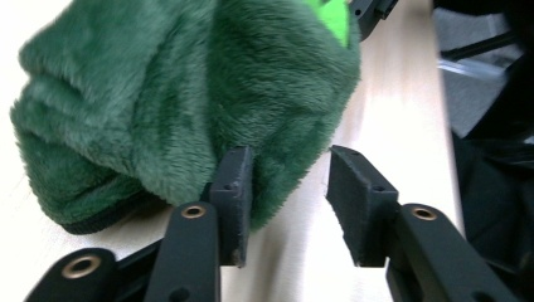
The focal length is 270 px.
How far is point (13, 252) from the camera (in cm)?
12.0
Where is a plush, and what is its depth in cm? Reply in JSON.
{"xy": [190, 82], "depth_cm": 10.8}
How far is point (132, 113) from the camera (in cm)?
10.9
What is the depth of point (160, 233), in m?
0.132
